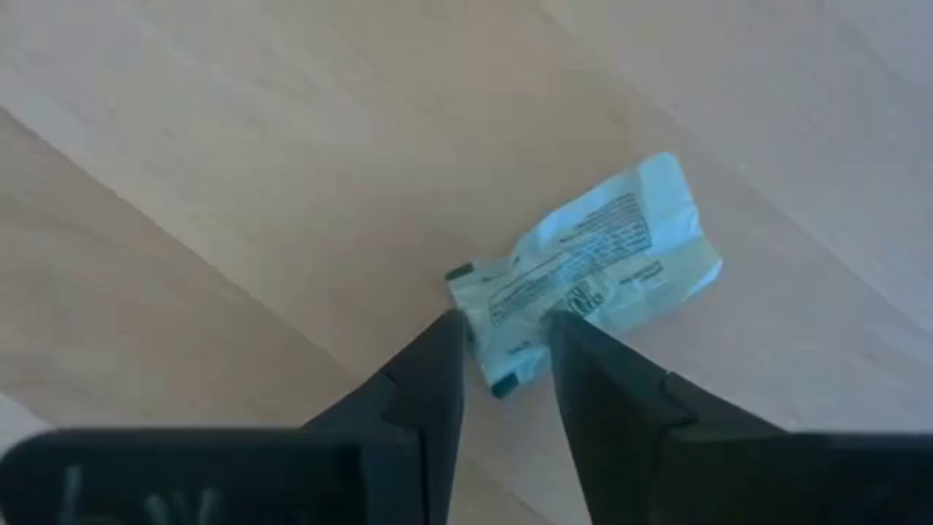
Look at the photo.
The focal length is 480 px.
Query: In the wrist-mounted camera's frame, is an up or a down shift needed to point at the sachet @ (x=591, y=270)? Tell me briefly.
Result: Up in the wrist-cam view.
Query: The sachet @ (x=591, y=270) — depth? Tell me briefly.
Result: It's 10.4 cm away.
Query: Looking at the gripper, is the sachet @ (x=591, y=270) off to its left or its right? Tell me briefly.
Result: It's right for the sachet @ (x=591, y=270).
